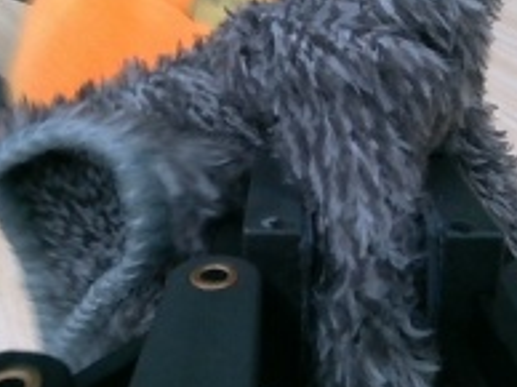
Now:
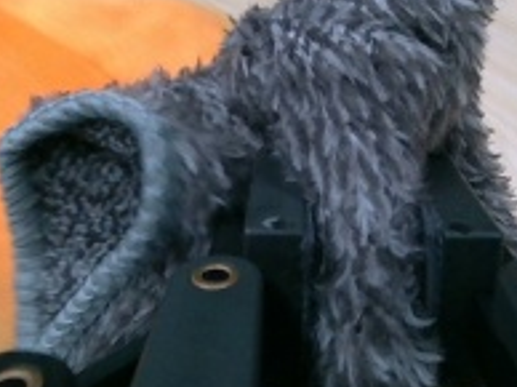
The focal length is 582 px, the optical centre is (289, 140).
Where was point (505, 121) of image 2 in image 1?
out of view
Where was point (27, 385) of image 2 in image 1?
on the gripper
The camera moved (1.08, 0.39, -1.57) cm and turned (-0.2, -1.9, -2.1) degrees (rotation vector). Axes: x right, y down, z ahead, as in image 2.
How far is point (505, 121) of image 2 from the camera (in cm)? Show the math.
Same point in image 1: out of view, so can't triangulate
Depth: about 25.3 cm
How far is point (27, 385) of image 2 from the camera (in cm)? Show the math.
Same point in image 1: it moves with the camera, so can't triangulate
Depth: about 5.7 cm
